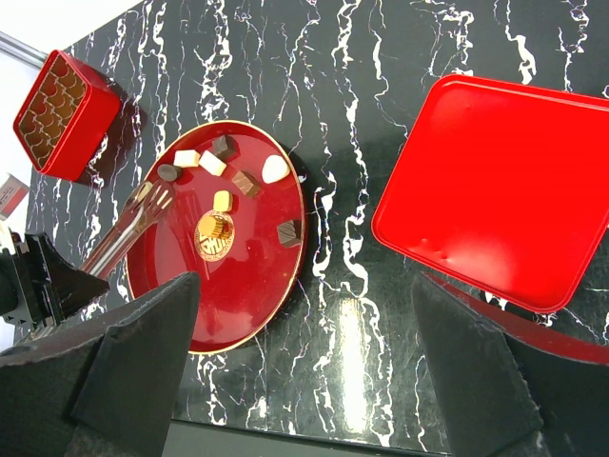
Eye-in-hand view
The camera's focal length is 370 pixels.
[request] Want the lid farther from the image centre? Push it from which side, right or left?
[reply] Left.
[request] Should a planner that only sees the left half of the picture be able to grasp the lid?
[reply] No.
